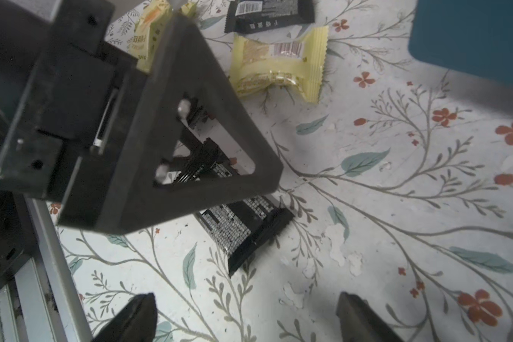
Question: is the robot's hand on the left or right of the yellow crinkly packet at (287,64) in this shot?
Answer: left

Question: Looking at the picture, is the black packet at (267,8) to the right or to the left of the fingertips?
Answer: right

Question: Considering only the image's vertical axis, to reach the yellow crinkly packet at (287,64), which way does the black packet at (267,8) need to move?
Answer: down

